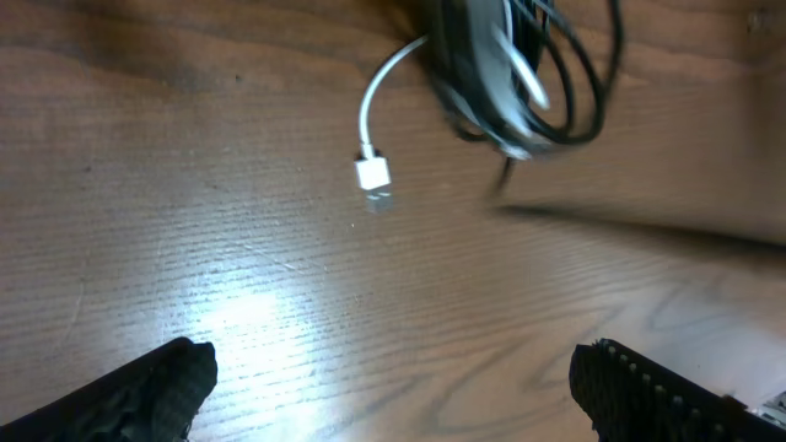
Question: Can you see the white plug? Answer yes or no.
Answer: Yes.

